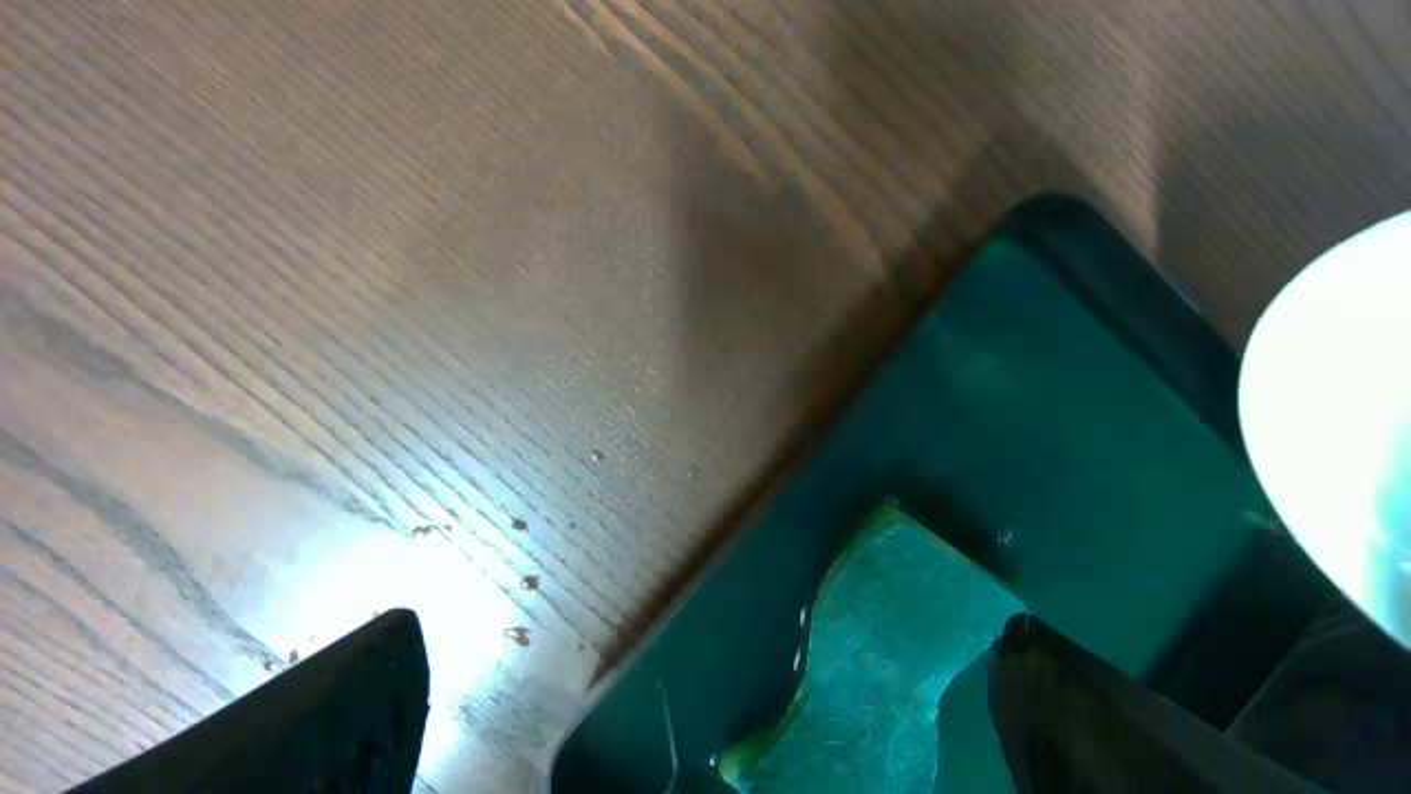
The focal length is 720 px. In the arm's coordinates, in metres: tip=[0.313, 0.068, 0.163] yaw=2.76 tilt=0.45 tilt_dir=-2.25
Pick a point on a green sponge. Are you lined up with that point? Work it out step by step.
Green sponge: at (909, 614)
Spot straight below the gripper: (641, 476)
Offset right in the image ≈ 0.094 m
Offset up in the image ≈ -0.045 m
Image right, in the arm's axes = (cos(yaw), sin(yaw)) = (cos(2.76), sin(2.76)) = (-0.928, 0.372)
Image up, in the arm's axes = (-sin(yaw), cos(yaw)) = (-0.372, -0.928)
Move = offset right × image right + offset up × image up = 0.094 × (-0.928, 0.372) + (-0.045) × (-0.372, -0.928) = (-0.070, 0.077) m
Goal = tip + move = (0.313, 0.068) + (-0.070, 0.077) = (0.243, 0.145) m
Length of the move = √((-0.070)² + 0.077²) = 0.104 m
Lined up (within 0.02 m)? 0.104 ≥ 0.02, so no
